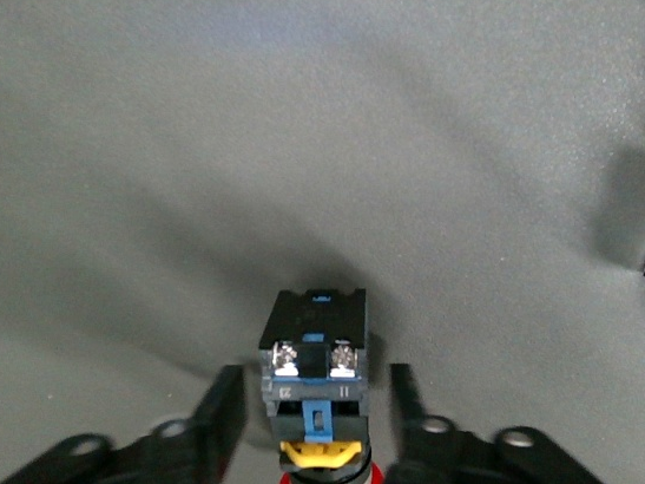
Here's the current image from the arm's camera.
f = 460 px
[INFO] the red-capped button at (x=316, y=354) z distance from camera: 5 in.
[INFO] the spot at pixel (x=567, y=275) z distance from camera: 6 in.
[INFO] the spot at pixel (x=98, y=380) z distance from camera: 7 in.
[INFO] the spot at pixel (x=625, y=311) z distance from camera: 6 in.
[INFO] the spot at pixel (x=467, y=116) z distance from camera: 5 in.
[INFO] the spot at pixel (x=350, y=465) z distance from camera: 5 in.
